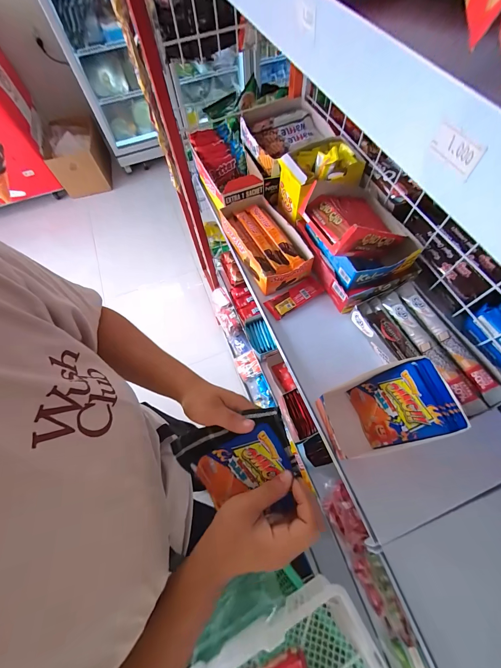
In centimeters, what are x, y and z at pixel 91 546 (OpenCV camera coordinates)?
(-11.9, 15.8, 19.6)

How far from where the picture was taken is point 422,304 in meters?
0.470

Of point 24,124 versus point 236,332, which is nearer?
point 236,332

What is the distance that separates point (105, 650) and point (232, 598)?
670 millimetres

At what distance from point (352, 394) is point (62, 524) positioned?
39.0cm

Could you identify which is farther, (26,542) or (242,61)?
(242,61)

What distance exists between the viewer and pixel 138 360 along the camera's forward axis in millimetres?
371

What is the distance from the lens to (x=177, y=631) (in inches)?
9.19

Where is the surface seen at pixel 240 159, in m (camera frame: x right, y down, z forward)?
(-0.023, -0.413, 0.622)

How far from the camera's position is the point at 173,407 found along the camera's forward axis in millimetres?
797

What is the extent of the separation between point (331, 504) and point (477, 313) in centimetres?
54.7

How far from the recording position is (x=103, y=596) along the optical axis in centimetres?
18.7

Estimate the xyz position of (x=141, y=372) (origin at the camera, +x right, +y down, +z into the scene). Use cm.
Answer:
(-15.7, 5.6, 37.8)

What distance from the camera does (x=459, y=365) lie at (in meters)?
0.431

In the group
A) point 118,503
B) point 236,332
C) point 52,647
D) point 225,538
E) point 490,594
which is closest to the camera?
point 52,647

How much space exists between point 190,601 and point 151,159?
257.5 centimetres

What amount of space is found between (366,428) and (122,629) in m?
0.360

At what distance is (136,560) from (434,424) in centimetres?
35.7

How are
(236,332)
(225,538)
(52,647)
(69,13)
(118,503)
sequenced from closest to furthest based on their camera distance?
1. (52,647)
2. (118,503)
3. (225,538)
4. (236,332)
5. (69,13)

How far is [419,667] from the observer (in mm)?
499

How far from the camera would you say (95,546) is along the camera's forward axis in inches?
7.80

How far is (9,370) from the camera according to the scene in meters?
0.181

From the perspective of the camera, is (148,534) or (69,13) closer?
(148,534)
